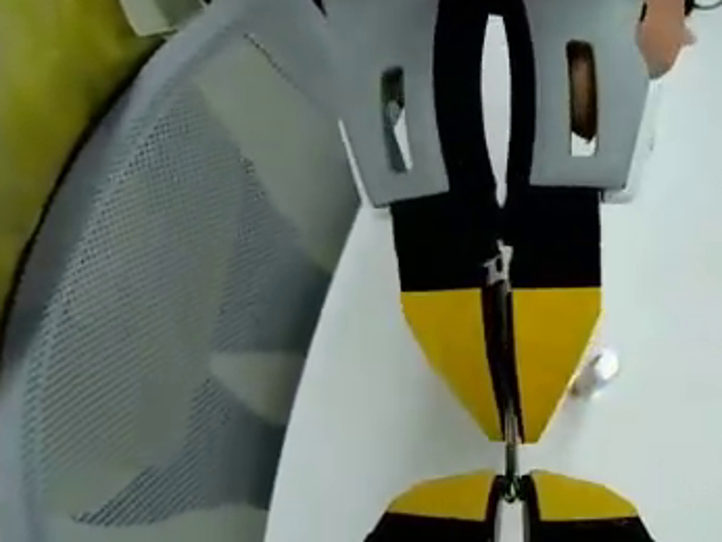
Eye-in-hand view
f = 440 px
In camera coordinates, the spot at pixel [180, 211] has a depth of 0.25 m.
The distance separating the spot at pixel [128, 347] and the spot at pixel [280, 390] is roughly 0.13 m.
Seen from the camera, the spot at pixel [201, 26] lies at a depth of 0.23 m.
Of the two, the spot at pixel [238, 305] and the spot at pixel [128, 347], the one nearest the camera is the spot at pixel [128, 347].
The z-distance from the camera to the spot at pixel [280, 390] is 0.32 m.
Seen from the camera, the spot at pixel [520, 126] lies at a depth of 0.09 m.
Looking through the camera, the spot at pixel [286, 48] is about 0.28 m away.
